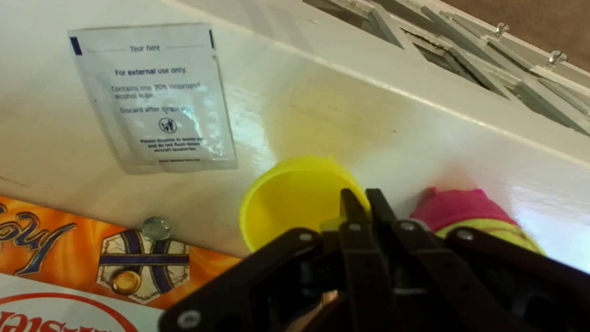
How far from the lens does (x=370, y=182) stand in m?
0.202

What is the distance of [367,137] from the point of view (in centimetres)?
18.5

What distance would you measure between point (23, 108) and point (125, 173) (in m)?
0.057

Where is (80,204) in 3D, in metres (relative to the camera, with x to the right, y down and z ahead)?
(-0.130, 0.023, 0.215)

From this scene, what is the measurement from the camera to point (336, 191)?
0.184m

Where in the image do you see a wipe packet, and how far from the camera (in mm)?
[155,96], 169 mm

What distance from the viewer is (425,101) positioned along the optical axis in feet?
0.566

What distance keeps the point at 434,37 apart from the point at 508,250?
0.474 metres

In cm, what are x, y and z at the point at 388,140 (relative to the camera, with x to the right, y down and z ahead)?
(4.9, -1.4, 18.5)

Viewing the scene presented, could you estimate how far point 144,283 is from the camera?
203 millimetres

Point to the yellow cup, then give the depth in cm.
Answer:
(288,197), 18.7 cm

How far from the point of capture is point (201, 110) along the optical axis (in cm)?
17.4

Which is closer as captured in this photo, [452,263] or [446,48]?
[452,263]

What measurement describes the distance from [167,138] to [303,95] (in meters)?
0.074

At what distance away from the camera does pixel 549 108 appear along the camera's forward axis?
1.518ft

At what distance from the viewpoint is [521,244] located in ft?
0.497

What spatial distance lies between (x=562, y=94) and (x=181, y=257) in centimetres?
64.8

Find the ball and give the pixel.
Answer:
[498,230]

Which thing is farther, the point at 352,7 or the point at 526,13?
the point at 526,13
